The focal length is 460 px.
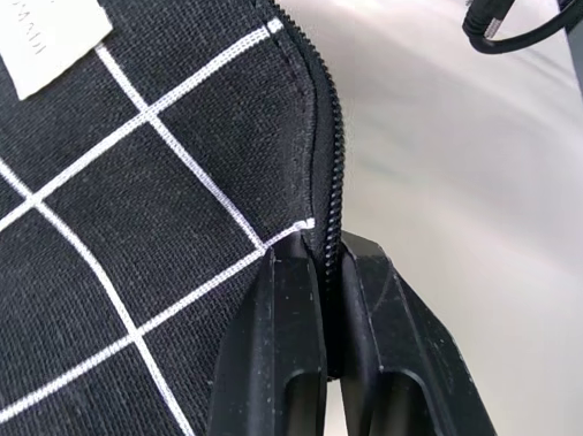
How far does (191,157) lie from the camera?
0.10m

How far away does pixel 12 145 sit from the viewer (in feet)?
0.37

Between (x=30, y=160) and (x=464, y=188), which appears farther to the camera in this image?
(x=464, y=188)

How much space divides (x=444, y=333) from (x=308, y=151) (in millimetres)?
47

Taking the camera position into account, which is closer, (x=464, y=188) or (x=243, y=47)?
(x=243, y=47)

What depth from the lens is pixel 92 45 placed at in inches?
4.37

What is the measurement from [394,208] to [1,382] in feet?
0.45

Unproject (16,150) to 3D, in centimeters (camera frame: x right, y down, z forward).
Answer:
(-7.0, -1.7, 11.3)

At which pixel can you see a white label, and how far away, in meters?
[35,14], 0.119 meters

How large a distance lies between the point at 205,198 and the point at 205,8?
0.143 feet

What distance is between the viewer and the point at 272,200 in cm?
9.9

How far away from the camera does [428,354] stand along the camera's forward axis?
0.207ft

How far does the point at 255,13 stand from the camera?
4.05 inches

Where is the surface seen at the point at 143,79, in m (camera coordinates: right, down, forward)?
(-0.035, -0.033, 0.107)

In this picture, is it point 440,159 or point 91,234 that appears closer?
point 91,234

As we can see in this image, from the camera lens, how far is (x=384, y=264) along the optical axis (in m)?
0.08

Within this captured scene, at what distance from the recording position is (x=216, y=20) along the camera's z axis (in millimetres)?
103

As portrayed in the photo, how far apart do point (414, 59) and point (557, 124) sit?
0.283 feet
